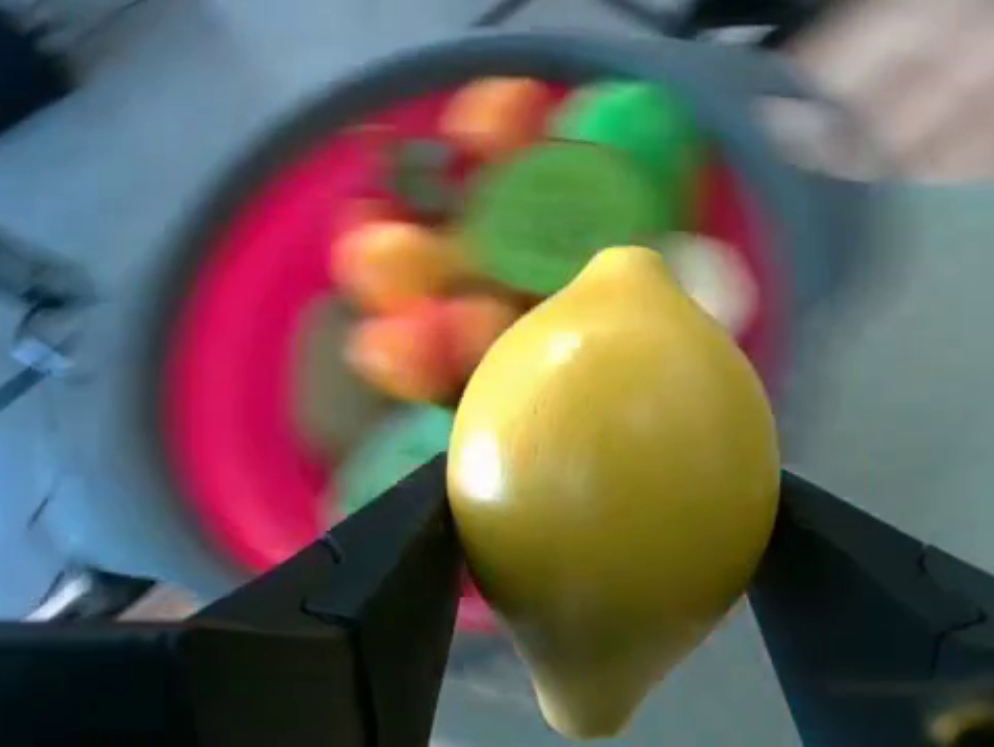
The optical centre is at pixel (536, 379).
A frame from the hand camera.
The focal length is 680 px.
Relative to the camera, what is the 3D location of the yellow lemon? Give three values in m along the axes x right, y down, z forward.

0.009, 0.011, 0.076

